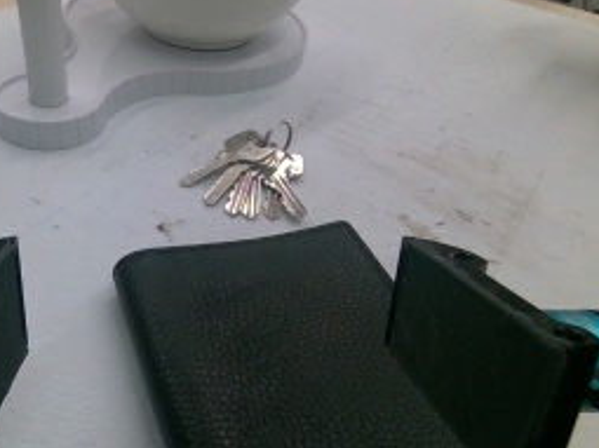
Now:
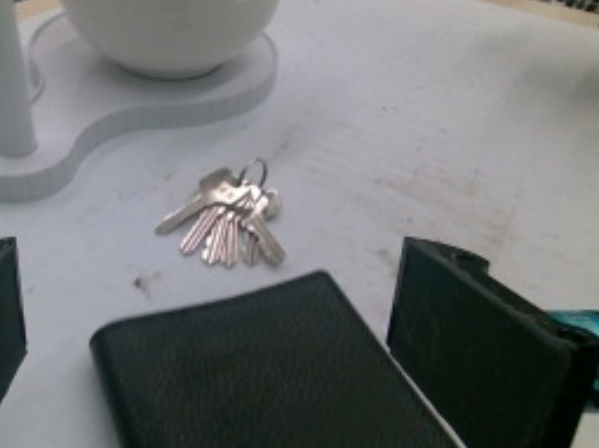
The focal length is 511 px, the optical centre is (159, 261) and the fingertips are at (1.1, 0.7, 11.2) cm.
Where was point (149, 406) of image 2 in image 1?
[170, 326]
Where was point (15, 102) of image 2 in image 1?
[52, 54]
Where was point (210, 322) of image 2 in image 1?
[232, 259]
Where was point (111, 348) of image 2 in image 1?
[135, 273]
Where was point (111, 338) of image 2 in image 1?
[135, 265]
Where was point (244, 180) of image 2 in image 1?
[269, 140]
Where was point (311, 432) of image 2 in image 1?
[327, 360]
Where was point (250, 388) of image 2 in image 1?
[269, 317]
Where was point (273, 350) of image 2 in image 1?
[293, 287]
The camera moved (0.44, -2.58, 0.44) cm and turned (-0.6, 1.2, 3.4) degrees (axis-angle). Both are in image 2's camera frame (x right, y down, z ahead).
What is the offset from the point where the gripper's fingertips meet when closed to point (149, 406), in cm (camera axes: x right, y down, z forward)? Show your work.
Same point in image 1: (170, 326)
Lens distortion: small
With the camera's turn undone = (170, 326) rotated by (0.6, -1.2, -3.4) degrees = (163, 320)
Shift in y = 320 - 406 = -86 px
Pixels from centre = 320 - 261 = 59 px
Depth = (focal length · move down - pixels from centre · move ahead) / shift = (511 · (-2.58) - 59 · 0.44) / (-86) = (-1318.38 - 25.96) / (-86) = -1344.34 / (-86) = 15.6 cm
Right of the camera = (x - centre x) · depth / focal length = (149 - 159) · 15.6 / 511 = -0.3 cm
Down from the camera = (y - centre y) · depth / focal length = (406 - 261) · 15.6 / 511 = 4.4 cm
From the fingertips = (right, down, depth) - fingertips = (-0.3, 4.4, 15.6) - (1.1, 0.7, 11.2) = (-1.4, 3.7, 4.4) cm
Between the fingers? no
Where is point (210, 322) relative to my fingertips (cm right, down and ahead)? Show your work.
Same point in image 1: (232, 259)
Lens distortion: small
With the camera's turn undone = (232, 259) rotated by (0.6, -1.2, -3.4) degrees = (221, 250)
Shift in y = 250 - 322 = -72 px
Pixels from centre = 250 - 261 = -11 px
Depth = (focal length · move down - pixels from centre · move ahead) / shift = (511 · (-2.58) - (-11) · 0.44) / (-72) = (-1318.38 - (-4.84)) / (-72) = -1313.54 / (-72) = 18.2 cm
Right of the camera = (x - centre x) · depth / focal length = (210 - 159) · 18.2 / 511 = 1.8 cm
Down from the camera = (y - centre y) · depth / focal length = (322 - 261) · 18.2 / 511 = 2.2 cm
From the fingertips = (right, down, depth) - fingertips = (1.8, 2.2, 18.2) - (1.1, 0.7, 11.2) = (0.7, 1.5, 7.0) cm
Between the fingers? no
